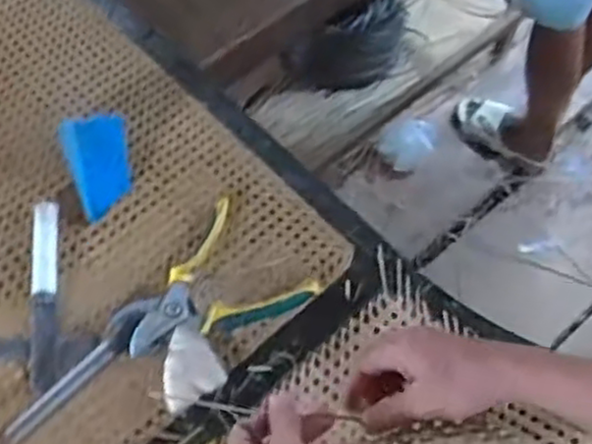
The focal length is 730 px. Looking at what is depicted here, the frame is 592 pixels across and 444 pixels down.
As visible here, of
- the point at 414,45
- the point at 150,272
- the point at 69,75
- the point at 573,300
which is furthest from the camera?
the point at 414,45

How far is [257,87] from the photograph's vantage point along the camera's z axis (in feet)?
5.393

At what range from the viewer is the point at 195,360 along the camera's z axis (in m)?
0.658

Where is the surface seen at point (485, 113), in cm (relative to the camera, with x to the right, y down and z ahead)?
(43.0, -24.6, 165.6)

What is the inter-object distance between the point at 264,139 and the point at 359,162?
0.826 metres

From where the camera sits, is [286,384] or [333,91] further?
[333,91]

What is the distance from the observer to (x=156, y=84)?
81.3cm

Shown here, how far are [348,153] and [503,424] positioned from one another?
103.3 centimetres

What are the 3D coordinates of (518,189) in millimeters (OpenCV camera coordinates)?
(493, -73, 1616)

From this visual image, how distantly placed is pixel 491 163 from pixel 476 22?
0.340 meters

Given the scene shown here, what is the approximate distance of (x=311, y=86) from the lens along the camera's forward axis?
5.407 feet

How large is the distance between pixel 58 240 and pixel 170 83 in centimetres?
21.7

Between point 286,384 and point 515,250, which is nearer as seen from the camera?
point 286,384

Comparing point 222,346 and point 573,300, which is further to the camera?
point 573,300

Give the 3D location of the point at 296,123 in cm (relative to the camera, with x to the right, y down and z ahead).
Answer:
(0.2, -22.4, 165.6)

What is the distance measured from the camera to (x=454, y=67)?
176.4cm

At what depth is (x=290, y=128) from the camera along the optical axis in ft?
5.435

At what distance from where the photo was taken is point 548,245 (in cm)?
156.6

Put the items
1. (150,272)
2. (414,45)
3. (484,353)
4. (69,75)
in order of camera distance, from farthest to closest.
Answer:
(414,45)
(69,75)
(150,272)
(484,353)

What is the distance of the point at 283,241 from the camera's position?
2.423 feet

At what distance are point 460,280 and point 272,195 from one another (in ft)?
2.866

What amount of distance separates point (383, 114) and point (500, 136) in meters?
0.276

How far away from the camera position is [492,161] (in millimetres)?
1634
